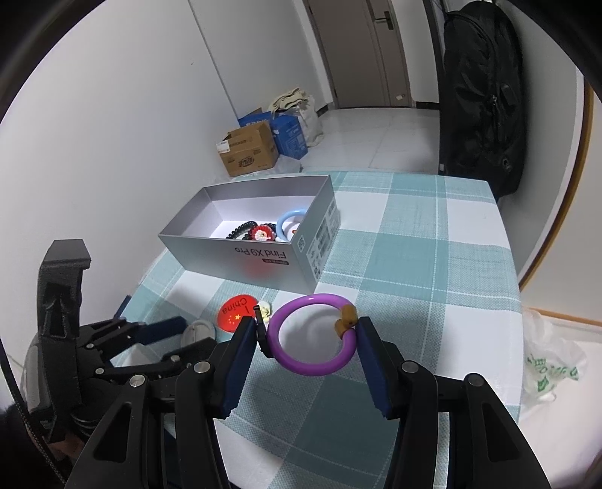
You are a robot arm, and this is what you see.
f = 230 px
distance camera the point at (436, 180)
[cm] 25.9
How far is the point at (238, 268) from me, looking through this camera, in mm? 206
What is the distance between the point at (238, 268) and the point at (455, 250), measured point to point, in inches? 8.0
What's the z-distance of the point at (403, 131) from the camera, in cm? 137.0
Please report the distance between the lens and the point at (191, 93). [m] 0.833
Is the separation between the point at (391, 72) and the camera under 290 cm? Yes
